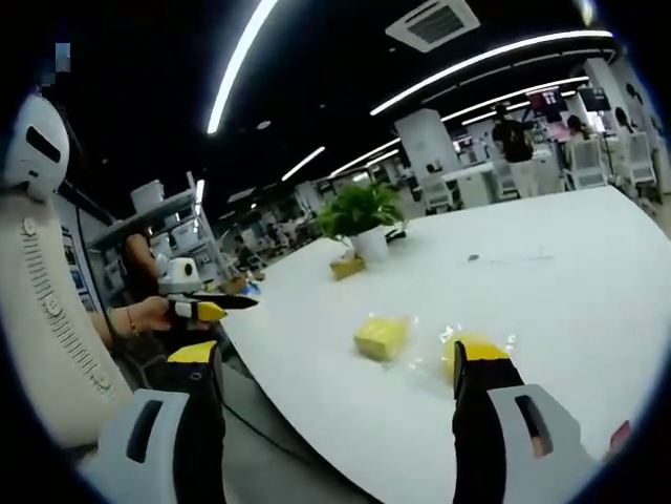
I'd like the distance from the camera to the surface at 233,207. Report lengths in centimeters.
539.1 cm
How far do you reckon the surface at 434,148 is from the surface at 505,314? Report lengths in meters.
5.470 m
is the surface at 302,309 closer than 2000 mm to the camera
yep
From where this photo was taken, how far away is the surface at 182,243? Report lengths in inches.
80.2 in
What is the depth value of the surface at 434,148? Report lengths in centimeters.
466.6 cm
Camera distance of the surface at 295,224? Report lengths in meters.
5.526 m
